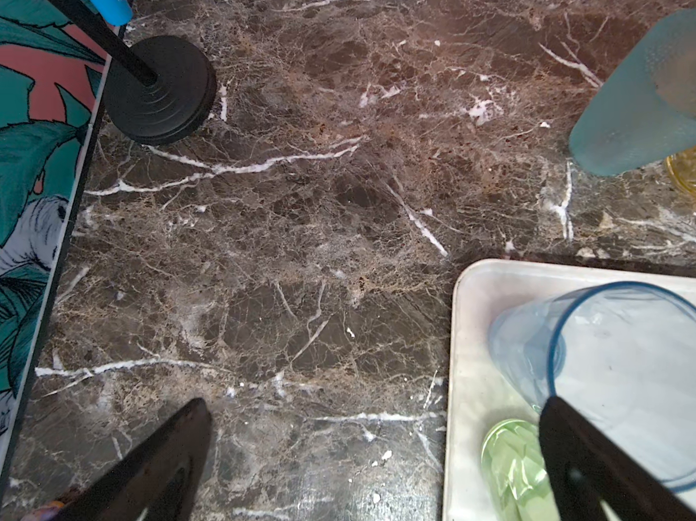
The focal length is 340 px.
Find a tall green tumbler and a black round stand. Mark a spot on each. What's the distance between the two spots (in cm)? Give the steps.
Tall green tumbler: pixel (691, 83), depth ≈ 20.8 cm
Black round stand: pixel (157, 113), depth ≈ 33.4 cm
Difference across the image ≈ 41.3 cm
Depth difference = 33.4 − 20.8 = 12.6 cm
Total distance = √(difference across the image² + depth difference²) = √(41.3² + 12.6²) = 43.2 cm
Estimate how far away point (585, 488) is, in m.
0.08
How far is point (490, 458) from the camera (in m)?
0.27
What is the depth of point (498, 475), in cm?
26.4
